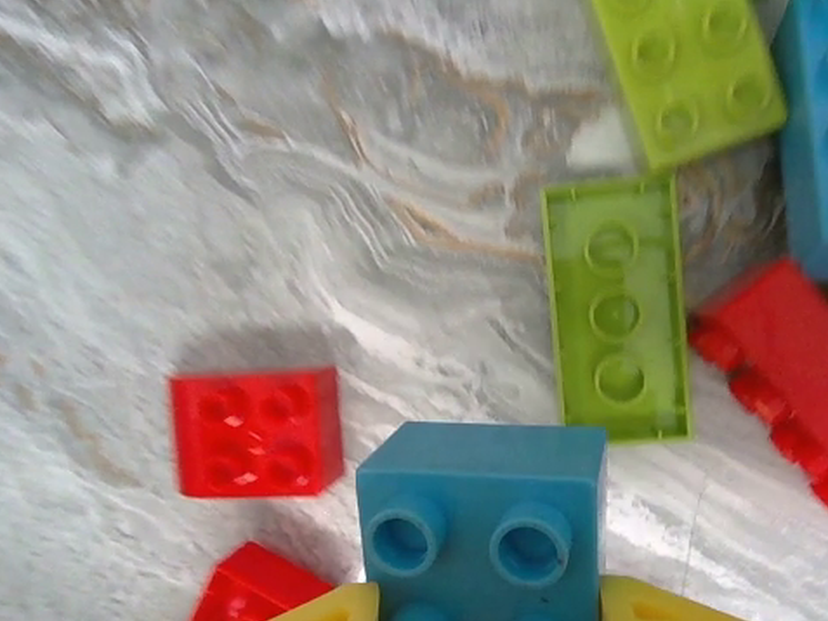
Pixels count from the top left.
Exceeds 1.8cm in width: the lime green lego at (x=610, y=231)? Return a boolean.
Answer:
True
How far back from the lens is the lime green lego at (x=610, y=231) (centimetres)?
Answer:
About 16.4cm
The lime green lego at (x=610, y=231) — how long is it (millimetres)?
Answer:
About 63mm
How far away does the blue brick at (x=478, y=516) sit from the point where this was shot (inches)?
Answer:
About 3.3in
